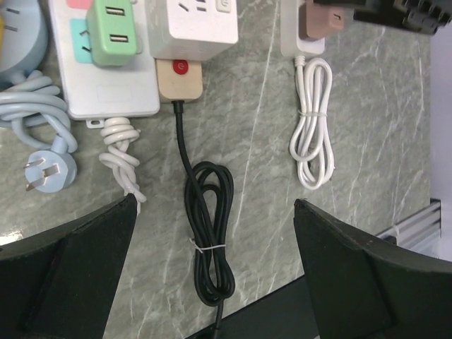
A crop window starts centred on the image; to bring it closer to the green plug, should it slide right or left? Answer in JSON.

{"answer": "left"}

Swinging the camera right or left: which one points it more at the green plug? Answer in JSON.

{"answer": "left"}

